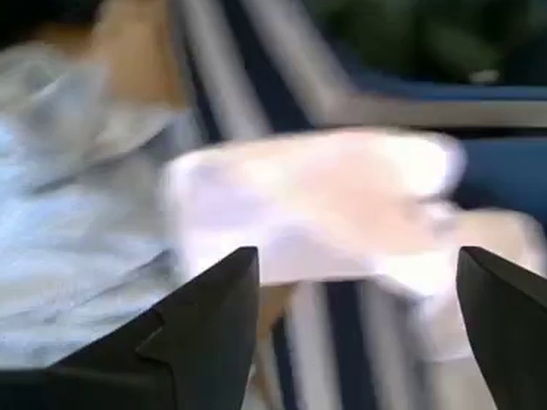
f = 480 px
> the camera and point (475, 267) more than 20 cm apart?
No
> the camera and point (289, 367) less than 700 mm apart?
Yes
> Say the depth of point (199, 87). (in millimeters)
It's roughly 441 mm from the lens.
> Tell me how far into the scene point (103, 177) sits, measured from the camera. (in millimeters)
Maybe 391 mm.
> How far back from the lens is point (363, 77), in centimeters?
That's 22.7 cm.
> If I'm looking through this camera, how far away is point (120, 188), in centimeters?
39.1 cm.
